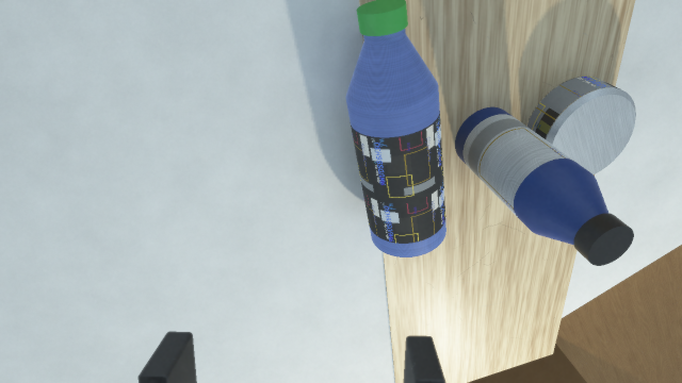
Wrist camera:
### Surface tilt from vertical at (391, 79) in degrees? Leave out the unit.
60

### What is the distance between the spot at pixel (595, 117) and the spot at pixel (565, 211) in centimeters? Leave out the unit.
12

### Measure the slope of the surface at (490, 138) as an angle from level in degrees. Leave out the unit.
90

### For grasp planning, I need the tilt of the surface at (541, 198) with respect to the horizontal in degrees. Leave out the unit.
65

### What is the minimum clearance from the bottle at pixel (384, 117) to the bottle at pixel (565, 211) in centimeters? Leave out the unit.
3

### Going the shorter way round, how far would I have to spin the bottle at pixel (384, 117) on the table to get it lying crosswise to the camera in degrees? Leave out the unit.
80

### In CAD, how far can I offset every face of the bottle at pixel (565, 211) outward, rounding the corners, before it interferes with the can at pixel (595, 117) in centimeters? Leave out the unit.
1

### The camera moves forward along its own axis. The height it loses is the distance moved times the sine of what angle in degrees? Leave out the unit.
54

